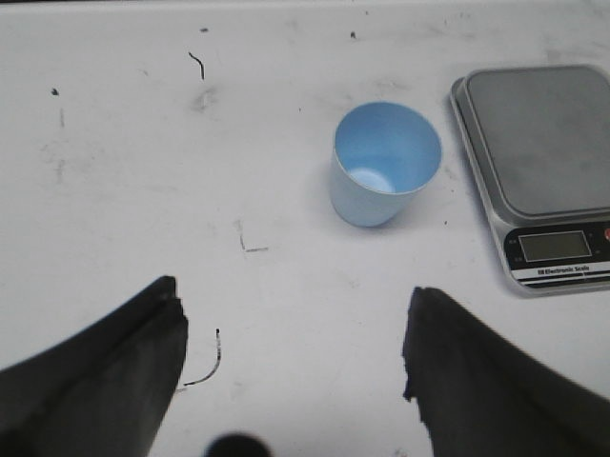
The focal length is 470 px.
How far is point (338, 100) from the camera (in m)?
0.43
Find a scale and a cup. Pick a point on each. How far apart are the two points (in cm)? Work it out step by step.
Scale: pixel (535, 124), depth ≈ 38.8 cm
Cup: pixel (386, 154), depth ≈ 37.8 cm
Offset across the image ≈ 12.6 cm
Depth offset = 38.8 − 37.8 = 1.0 cm
Total distance = √(offset across the image² + depth offset²) = √(12.6² + 1.0²) = 12.6 cm
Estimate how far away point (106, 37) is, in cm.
44.0
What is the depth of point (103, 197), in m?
0.37
